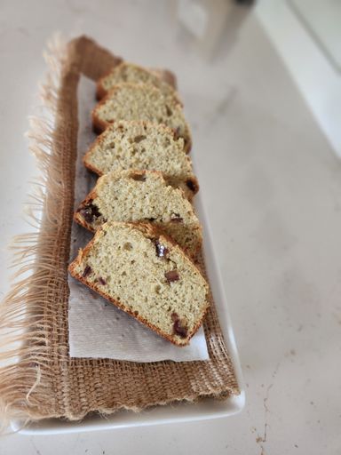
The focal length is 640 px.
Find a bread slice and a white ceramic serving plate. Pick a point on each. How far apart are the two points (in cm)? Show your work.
Bread slice: pixel (145, 279), depth ≈ 42.9 cm
White ceramic serving plate: pixel (168, 410), depth ≈ 41.0 cm
Difference across the image ≈ 8.3 cm
Depth difference = 42.9 − 41.0 = 1.9 cm
Total distance = √(difference across the image² + depth difference²) = √(8.3² + 1.9²) = 8.5 cm
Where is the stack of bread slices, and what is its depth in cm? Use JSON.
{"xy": [144, 206], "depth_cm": 45.1}
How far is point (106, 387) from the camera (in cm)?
40.3
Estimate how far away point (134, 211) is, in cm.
45.3
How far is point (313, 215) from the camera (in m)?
0.596
